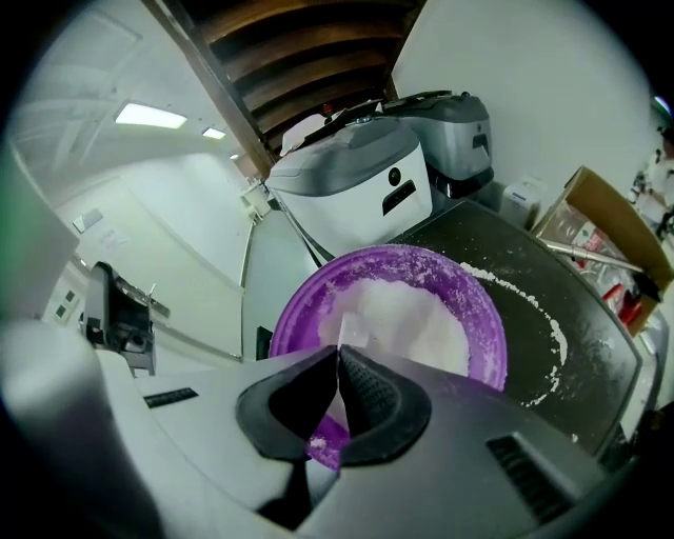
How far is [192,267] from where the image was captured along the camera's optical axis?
55.18 inches

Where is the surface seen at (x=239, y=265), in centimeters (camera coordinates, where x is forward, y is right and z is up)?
(237.6, -165.2, 4.6)

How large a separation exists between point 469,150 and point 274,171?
37.26 inches

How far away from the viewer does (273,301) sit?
5.770 feet

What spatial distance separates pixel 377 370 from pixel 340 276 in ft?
0.338

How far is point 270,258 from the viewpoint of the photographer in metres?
2.376

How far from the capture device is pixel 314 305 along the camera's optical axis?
0.535 ft

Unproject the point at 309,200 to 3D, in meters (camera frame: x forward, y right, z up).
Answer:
(0.417, -0.084, 0.190)

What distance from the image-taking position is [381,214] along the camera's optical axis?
0.465 meters

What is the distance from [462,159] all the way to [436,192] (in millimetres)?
228

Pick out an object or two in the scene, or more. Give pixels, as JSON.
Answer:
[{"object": "clear scoop", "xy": [351, 331]}]

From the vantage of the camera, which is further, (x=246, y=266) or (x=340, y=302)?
(x=246, y=266)

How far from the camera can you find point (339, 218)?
0.440 meters

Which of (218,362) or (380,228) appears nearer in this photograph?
(380,228)

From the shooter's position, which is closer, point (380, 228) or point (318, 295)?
point (318, 295)

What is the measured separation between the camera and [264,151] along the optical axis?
1.108 meters

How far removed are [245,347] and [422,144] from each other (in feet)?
7.470

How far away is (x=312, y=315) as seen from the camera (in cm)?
16.3
